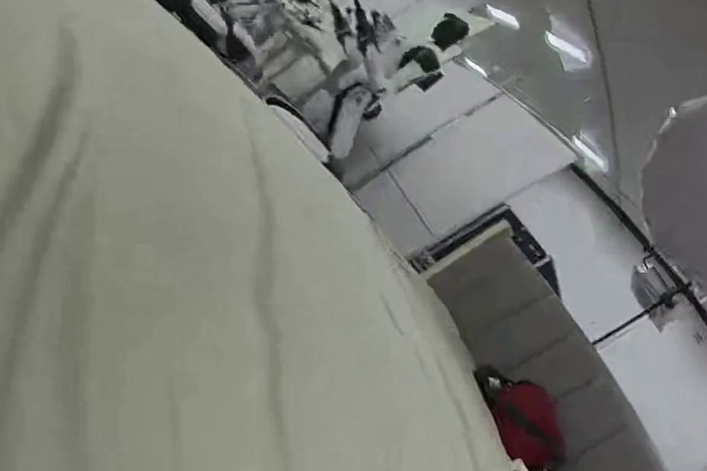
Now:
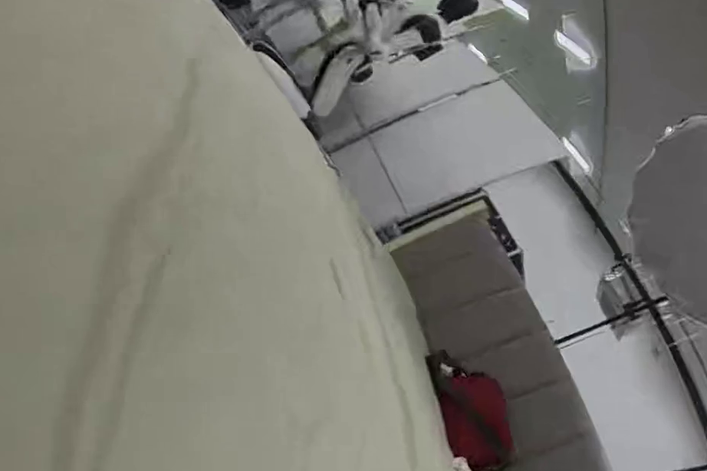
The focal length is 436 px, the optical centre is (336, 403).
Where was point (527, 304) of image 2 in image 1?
[560, 310]
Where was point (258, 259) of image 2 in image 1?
[339, 308]
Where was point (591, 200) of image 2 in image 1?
[612, 197]
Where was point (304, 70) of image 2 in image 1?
[315, 114]
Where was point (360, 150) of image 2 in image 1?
[382, 185]
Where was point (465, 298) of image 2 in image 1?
[503, 313]
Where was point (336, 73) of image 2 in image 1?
[347, 114]
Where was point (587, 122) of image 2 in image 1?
[594, 119]
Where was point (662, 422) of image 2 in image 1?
out of view
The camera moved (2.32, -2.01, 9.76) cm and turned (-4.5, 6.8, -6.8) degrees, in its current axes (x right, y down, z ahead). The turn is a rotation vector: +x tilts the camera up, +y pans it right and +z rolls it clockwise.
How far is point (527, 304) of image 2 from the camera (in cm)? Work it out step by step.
In image 1: (560, 310)
Lens distortion: too large to triangulate
Depth by eye ~ 112.9 cm
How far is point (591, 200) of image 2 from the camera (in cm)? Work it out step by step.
In image 1: (612, 197)
Lens distortion: too large to triangulate
Depth by eye ~ 643.2 cm
